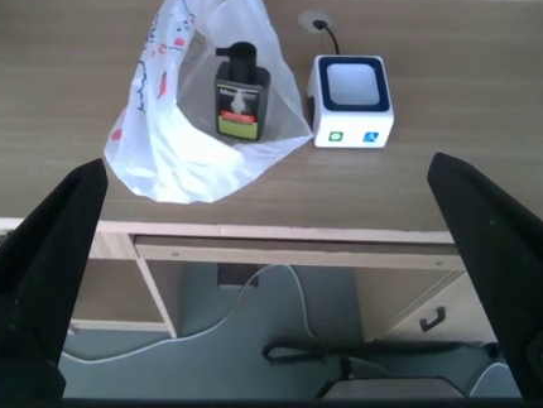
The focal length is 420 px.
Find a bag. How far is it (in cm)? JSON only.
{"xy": [164, 143], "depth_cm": 43.4}
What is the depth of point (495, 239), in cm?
9.6
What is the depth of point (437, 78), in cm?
62.7
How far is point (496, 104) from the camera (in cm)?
60.0
